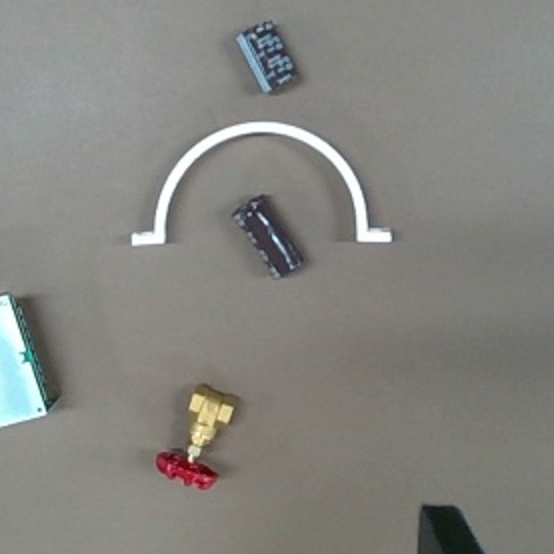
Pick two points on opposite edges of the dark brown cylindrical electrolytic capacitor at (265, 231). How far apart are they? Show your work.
Actual size ≈ 6.2 cm
Opposite edges: (247, 203), (292, 271)
Size in the image = √((292 - 247)² + (271 - 203)²) = 82 px
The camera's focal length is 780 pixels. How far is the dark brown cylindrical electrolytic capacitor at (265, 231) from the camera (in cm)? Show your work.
Distance from the camera = focal length × actual size / size in the image = 780 × 6.2 / 82 = 59.0 cm
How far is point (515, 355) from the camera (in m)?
0.626
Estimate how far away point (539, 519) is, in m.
0.645
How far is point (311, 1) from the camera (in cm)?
58.8
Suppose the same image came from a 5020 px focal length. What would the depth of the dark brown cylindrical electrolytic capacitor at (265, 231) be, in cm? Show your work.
Distance from the camera = focal length × actual size / size in the image = 5020 × 6.2 / 82 = 379.6 cm
